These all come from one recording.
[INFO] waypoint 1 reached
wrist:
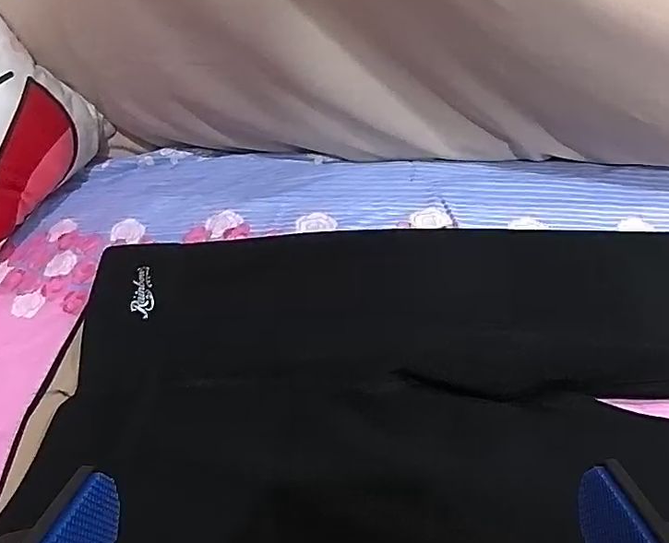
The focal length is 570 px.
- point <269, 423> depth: 35.1 cm.
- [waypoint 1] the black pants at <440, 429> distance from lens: 33.4 cm.
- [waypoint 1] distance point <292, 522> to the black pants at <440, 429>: 10.5 cm.
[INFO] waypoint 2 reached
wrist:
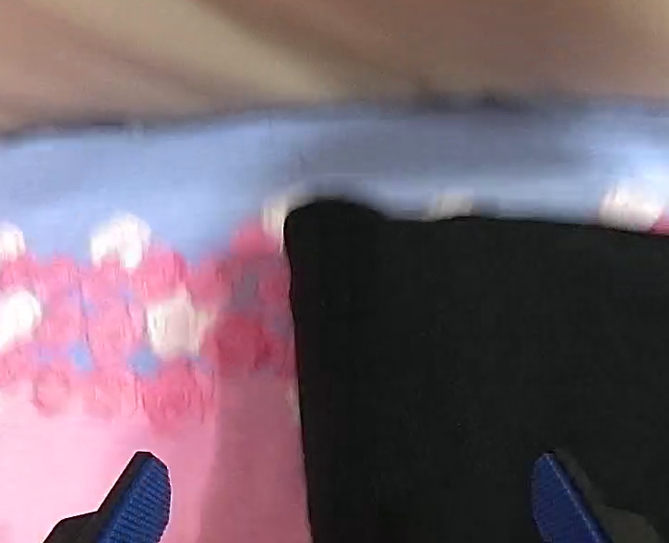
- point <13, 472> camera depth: 22.6 cm.
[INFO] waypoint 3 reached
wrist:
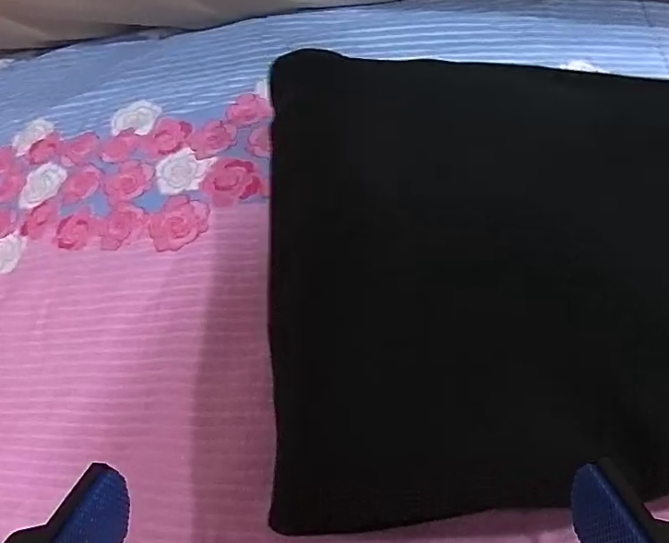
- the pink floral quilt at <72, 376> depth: 25.3 cm.
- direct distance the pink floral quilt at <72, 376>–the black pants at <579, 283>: 22.9 cm.
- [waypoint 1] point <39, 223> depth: 57.2 cm.
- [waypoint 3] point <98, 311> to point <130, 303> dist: 1.9 cm.
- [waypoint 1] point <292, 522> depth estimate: 30.6 cm.
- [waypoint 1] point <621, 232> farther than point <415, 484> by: 13.1 cm.
